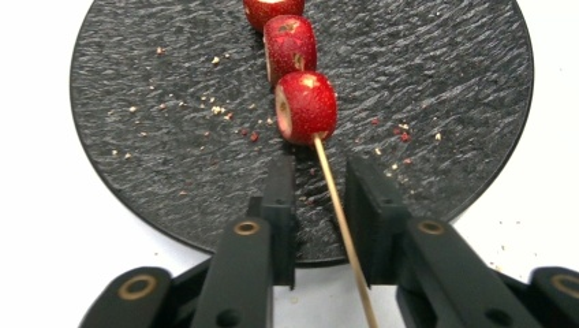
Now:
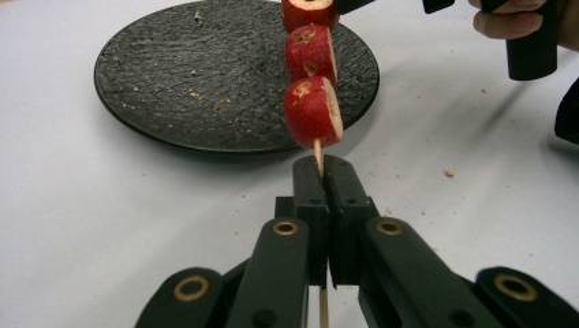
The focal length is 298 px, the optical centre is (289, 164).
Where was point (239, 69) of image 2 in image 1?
hidden
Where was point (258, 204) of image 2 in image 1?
[315, 316]
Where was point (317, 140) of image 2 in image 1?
moved
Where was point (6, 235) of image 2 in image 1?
out of view
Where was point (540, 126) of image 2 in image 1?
out of view
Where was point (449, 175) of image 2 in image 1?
out of view
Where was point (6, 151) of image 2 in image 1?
out of view
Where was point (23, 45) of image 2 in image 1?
out of view
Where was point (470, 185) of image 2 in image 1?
out of view
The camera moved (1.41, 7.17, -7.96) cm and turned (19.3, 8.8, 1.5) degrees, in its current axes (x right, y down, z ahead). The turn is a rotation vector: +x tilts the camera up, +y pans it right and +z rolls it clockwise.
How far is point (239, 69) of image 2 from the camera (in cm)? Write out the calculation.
Same point in image 1: hidden, so can't triangulate
Estimated depth ≈ 24.0 cm
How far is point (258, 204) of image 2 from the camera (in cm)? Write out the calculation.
Same point in image 1: (315, 316)
Lens distortion: small
Without the rotation = (315, 316) rotated by (-19.3, -8.8, -1.5) degrees = (276, 475)
Shift in y = 475 - 204 = 271 px
Pixels from centre = 475 - 164 = 311 px
Depth = (focal length * move down - pixels from centre * move ahead) / shift = (298 * 7.17 - 311 * (-7.96)) / 271 = (2136.66 - (-2475.56)) / 271 = 4612.22 / 271 = 17.0 cm
